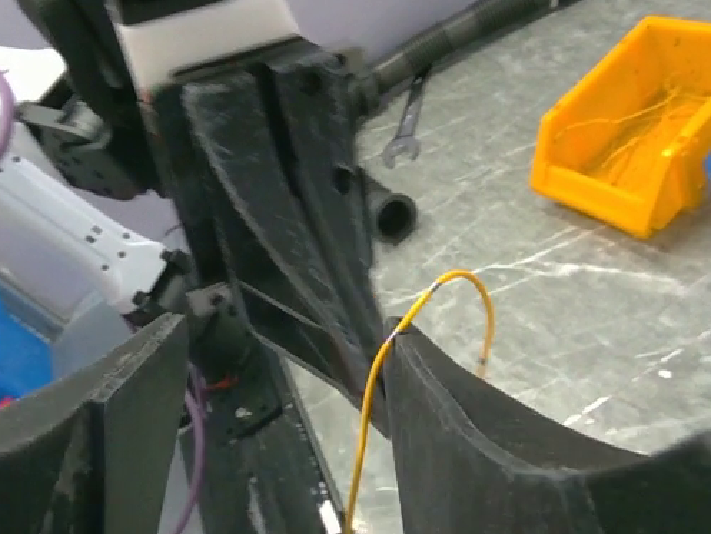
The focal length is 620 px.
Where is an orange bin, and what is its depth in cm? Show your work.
Location: (631, 129)
Endpoints: (591, 216), (698, 21)
Apparent size = √((698 − 591)² + (216 − 21)²) = 222 px
Actual size ≈ 18.8 cm
Distance from the camera = focal length × actual size ÷ apparent size = 620 × 18.8 ÷ 222 = 52.5 cm
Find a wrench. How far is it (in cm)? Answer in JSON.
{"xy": [404, 145], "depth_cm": 74.8}
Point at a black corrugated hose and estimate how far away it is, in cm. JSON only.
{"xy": [521, 0], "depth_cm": 75.6}
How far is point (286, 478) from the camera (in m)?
0.54
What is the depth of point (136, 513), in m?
0.10
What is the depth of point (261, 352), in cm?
63.7
